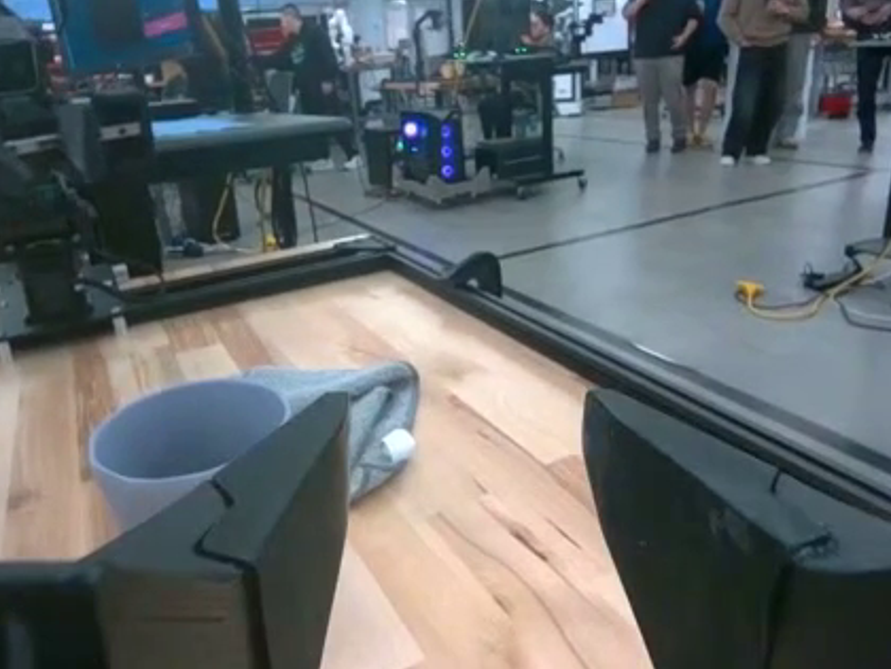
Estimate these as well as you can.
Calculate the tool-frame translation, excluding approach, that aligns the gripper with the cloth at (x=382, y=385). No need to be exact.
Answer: left 1 inch, down 7 inches
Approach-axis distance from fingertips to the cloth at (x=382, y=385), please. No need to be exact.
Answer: about 14 inches
